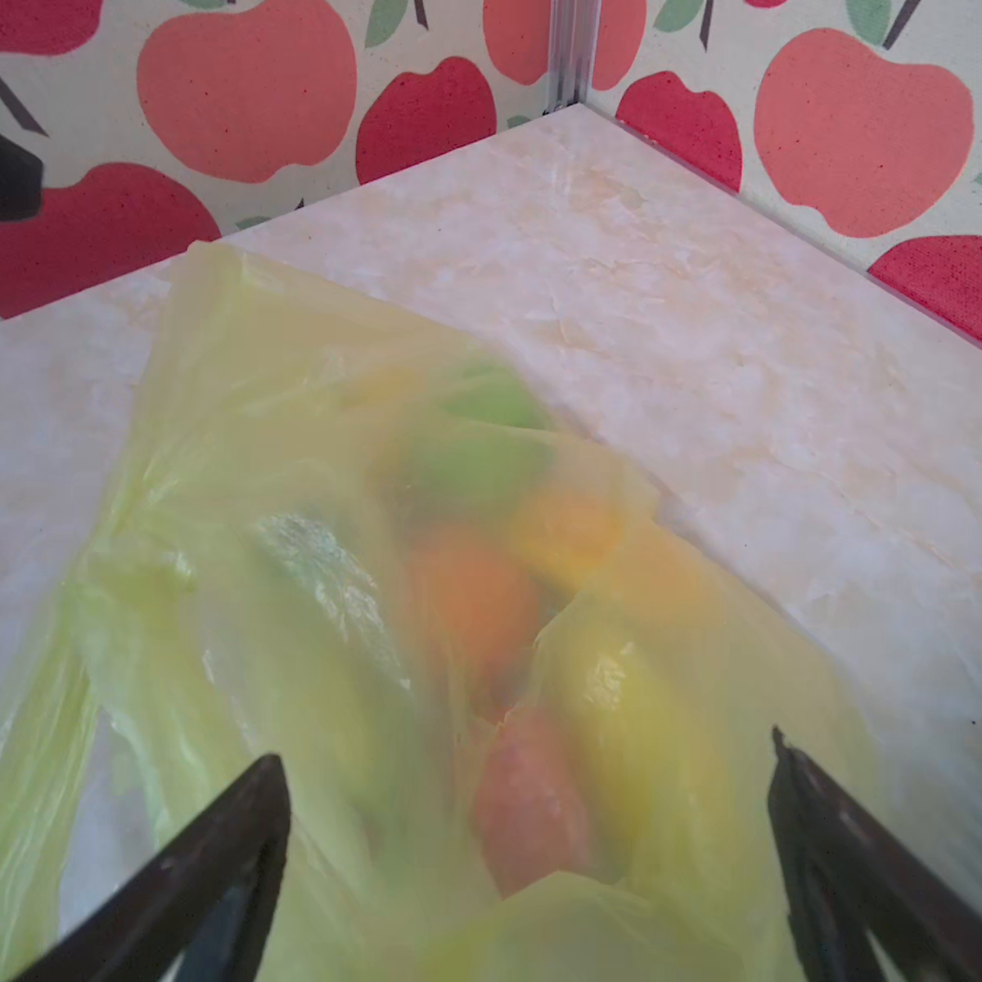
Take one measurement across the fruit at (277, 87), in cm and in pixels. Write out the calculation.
Actual size: about 18.6 cm
Opposite edges: (144, 113), (356, 73)
Apparent size = sqrt((356 - 144)^2 + (113 - 73)^2) = 216 px
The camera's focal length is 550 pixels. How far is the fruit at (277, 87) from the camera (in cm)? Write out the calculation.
Distance from the camera = focal length * actual size / apparent size = 550 * 18.6 / 216 = 47.4 cm
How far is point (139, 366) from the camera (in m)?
0.388
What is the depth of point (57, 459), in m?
0.345
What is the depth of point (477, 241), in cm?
48.6
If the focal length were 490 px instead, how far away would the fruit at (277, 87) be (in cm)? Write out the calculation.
Distance from the camera = focal length * actual size / apparent size = 490 * 18.6 / 216 = 42.2 cm
